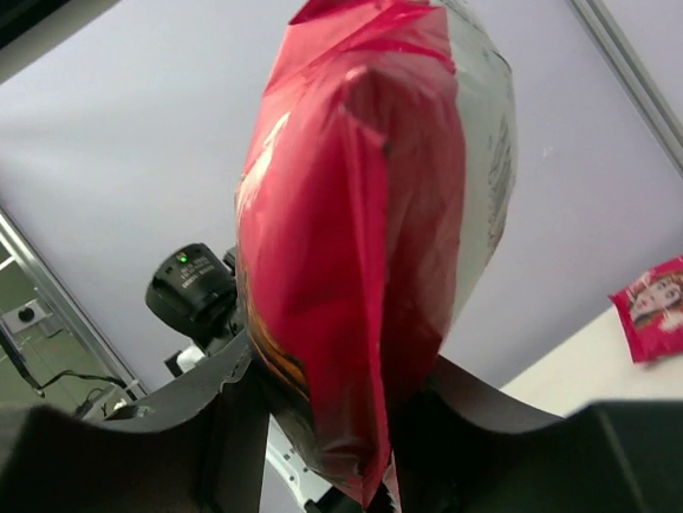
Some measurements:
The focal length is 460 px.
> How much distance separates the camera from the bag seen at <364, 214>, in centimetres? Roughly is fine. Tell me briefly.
From the viewpoint of this photo, the bag seen at <364, 214> is 7 centimetres away.
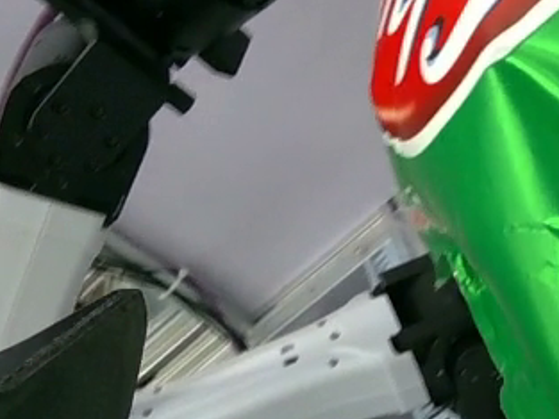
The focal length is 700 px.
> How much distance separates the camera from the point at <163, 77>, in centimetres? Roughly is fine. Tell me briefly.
From the viewpoint of this photo, the point at <163, 77> is 28 centimetres away.
